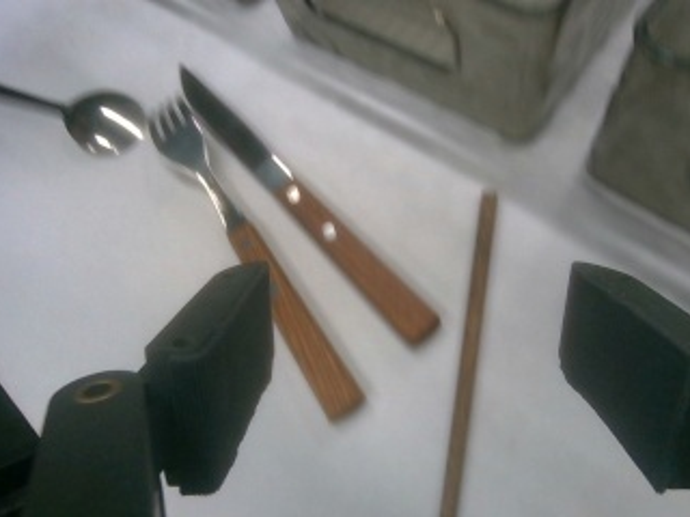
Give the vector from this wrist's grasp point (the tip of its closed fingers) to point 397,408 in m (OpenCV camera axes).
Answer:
(0.005, 0.053, 0.073)

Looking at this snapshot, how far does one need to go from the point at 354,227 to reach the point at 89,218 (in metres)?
0.149

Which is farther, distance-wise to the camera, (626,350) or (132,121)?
(132,121)

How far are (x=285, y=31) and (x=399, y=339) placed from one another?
0.185 meters

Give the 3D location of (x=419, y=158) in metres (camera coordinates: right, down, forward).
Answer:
(0.035, -0.047, 0.217)

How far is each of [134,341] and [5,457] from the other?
0.082m

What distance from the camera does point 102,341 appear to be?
0.765ft

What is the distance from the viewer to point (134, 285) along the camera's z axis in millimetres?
238

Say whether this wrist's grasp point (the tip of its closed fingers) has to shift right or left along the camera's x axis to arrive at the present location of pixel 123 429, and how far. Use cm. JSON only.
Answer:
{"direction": "left", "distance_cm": 4.3}

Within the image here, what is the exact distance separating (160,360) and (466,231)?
0.156 meters

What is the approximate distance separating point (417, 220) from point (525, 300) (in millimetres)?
57

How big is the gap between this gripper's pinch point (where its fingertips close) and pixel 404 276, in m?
0.090

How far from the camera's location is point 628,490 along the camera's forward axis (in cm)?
15.5

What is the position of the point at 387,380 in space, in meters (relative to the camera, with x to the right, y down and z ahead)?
(0.017, 0.049, 0.189)

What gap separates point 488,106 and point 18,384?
25.7 centimetres

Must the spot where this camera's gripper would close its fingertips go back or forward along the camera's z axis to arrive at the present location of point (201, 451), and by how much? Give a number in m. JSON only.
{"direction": "back", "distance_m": 0.042}

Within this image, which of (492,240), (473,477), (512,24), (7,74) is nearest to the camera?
(512,24)

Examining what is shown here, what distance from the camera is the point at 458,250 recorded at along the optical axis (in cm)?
19.8

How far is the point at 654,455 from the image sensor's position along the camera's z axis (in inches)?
2.77

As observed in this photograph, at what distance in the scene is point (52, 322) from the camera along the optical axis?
0.803 ft

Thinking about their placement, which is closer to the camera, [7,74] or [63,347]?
[63,347]

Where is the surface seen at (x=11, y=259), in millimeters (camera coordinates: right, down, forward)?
(-181, 1, 265)

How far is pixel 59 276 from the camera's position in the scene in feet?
0.829

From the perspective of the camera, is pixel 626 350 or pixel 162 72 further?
pixel 162 72

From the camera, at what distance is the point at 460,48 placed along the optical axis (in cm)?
17.0

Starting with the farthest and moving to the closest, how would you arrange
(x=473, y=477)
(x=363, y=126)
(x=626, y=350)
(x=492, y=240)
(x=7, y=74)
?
(x=7, y=74)
(x=363, y=126)
(x=492, y=240)
(x=473, y=477)
(x=626, y=350)

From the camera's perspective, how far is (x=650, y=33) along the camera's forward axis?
12.0 centimetres
